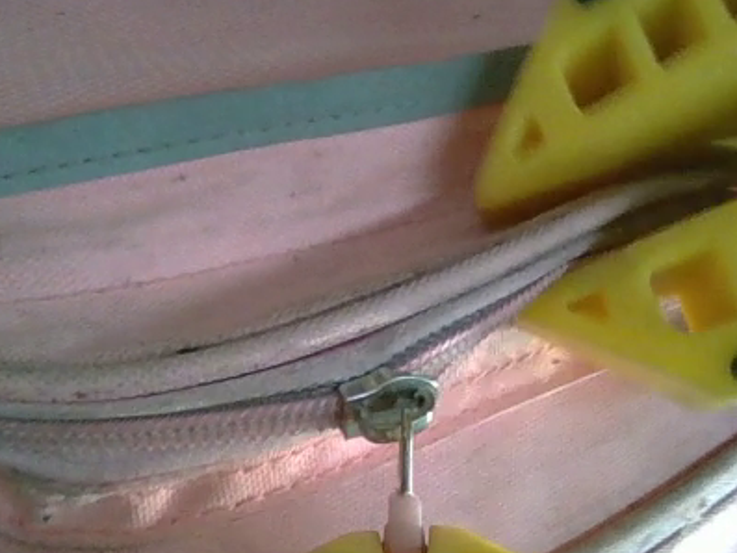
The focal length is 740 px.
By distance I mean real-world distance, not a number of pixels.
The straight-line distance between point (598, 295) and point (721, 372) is 2.0 cm.
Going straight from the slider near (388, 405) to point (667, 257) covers 4.5 cm.
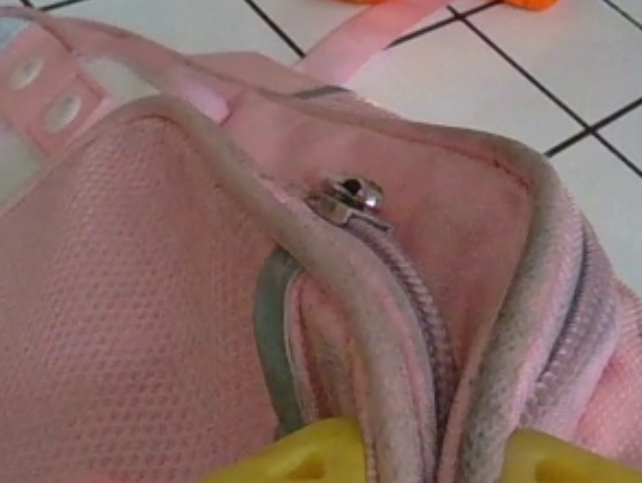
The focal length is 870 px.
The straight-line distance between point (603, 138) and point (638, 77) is 6.2 cm.
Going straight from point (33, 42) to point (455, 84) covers 21.3 cm.
